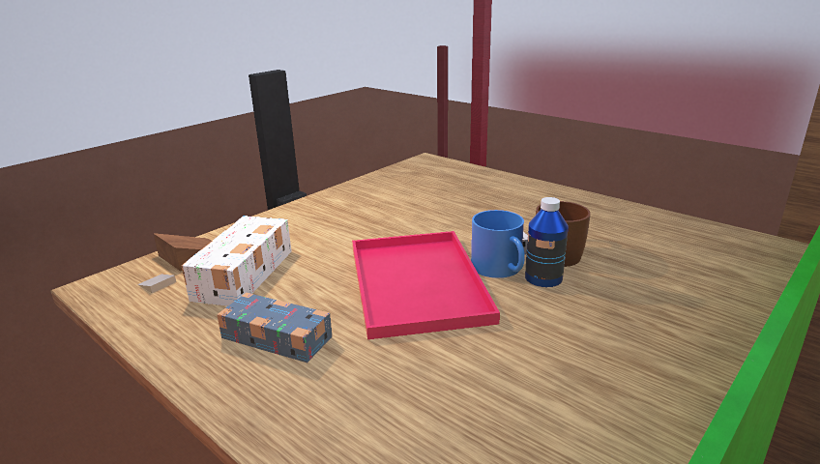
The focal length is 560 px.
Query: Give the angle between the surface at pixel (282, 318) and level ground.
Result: 0 deg
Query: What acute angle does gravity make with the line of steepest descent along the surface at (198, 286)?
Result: 0 deg
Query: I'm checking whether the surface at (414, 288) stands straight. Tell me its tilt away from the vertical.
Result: 90 deg
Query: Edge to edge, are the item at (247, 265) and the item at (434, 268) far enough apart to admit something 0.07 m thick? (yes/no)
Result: yes
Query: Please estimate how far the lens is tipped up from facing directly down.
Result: 65 deg
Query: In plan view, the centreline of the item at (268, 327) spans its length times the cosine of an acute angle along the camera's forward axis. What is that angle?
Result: 65 deg
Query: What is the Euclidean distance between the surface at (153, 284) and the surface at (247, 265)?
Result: 0.18 m
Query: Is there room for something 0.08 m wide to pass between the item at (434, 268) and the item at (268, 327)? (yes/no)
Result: no
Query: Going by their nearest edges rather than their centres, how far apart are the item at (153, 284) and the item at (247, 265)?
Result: 0.06 m
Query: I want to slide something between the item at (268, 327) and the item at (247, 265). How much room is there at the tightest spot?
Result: 0.03 m
